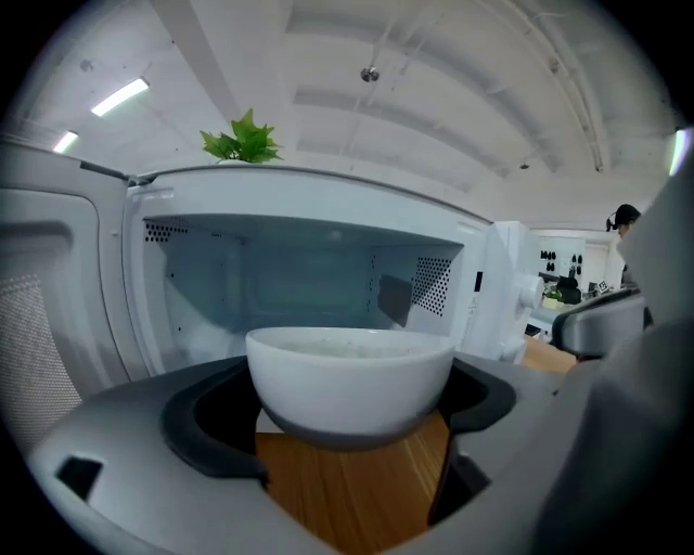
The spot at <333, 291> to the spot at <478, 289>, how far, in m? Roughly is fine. 0.29 meters
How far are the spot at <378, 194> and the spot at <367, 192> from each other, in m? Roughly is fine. 0.01 meters
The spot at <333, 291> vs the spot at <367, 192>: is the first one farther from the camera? Yes
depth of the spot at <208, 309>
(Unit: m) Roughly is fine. 0.21 meters
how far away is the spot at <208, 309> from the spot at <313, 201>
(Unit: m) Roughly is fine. 0.24 meters
